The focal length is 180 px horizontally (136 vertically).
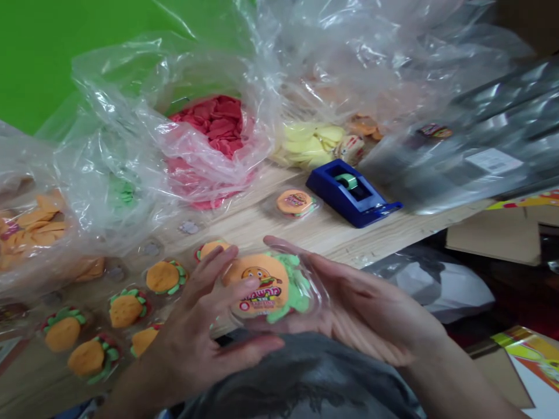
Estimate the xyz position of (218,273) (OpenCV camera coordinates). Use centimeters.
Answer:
(-5.0, 7.1, 14.4)

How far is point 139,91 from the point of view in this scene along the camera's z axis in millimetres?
260

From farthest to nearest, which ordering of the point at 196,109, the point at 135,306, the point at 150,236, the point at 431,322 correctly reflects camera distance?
the point at 196,109 → the point at 150,236 → the point at 135,306 → the point at 431,322

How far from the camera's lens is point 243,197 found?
380 mm

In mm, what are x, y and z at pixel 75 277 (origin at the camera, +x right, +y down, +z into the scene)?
(-371, 168, 253)

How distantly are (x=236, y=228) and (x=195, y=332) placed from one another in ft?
0.82

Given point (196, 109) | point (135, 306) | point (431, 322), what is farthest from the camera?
point (196, 109)

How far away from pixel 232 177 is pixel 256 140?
0.344 feet

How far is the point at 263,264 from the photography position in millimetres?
151

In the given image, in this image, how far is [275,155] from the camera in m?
0.38

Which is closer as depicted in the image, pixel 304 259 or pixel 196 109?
pixel 304 259

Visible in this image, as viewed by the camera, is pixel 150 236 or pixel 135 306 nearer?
pixel 135 306

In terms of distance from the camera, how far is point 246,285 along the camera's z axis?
127 millimetres

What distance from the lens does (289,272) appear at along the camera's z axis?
158 mm

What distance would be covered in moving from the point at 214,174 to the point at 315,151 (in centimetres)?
21.2

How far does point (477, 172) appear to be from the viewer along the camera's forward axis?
30.1cm

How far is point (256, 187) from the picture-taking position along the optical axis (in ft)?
1.29

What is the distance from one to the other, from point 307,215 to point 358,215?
80 mm

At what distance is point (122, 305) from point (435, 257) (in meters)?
1.01

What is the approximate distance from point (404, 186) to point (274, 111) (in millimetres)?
275

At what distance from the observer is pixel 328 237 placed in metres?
0.36

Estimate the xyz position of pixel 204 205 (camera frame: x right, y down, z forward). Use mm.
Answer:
(-156, -12, 353)

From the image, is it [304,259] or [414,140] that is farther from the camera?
[414,140]
